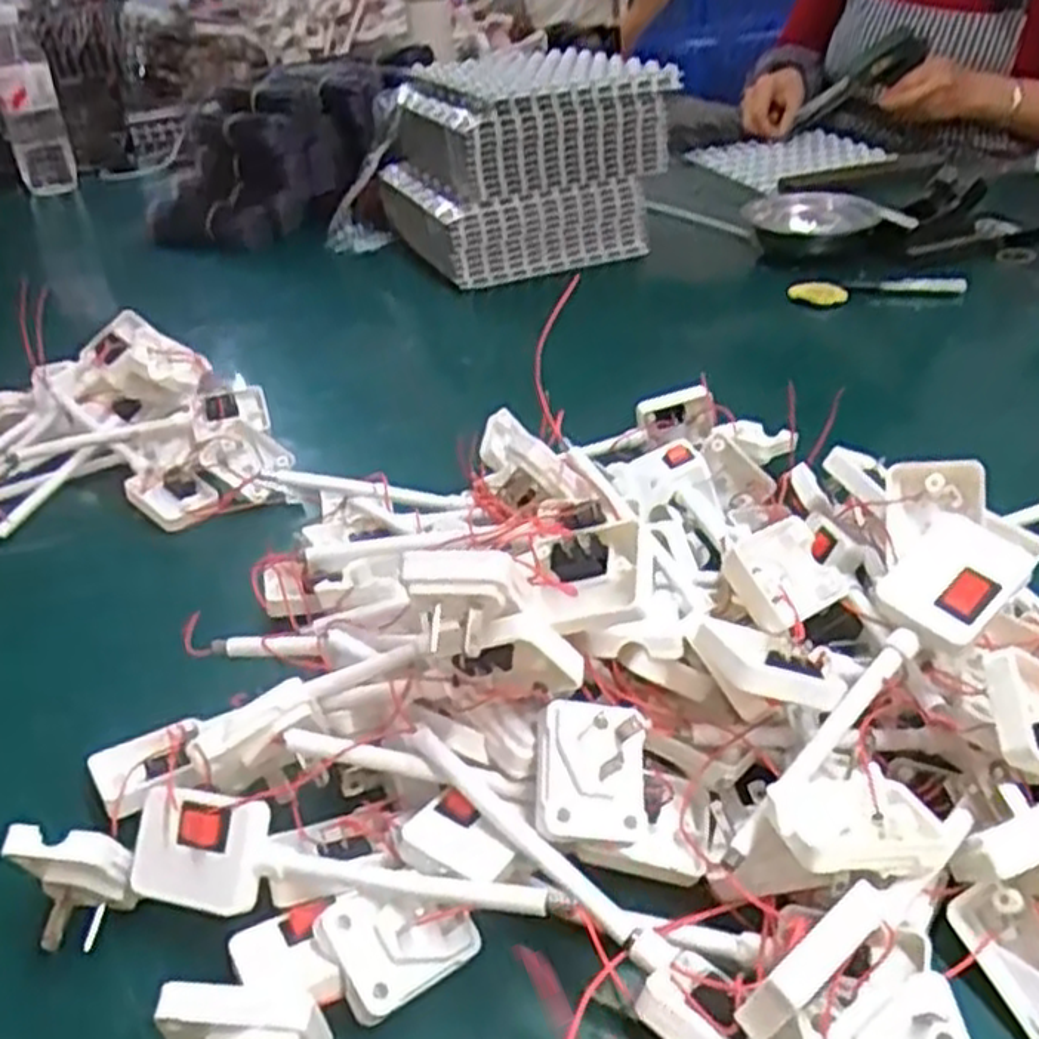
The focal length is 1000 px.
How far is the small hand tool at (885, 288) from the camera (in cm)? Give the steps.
Opposite edges: (786, 296), (967, 290)
Actual size across the line of sight ≈ 15.4 cm
Size in the image = √((967 − 786)² + (296 − 290)²) = 181 px
Depth = focal length × actual size ÷ size in the image = 1000 × 15.4 ÷ 181 = 85.1 cm
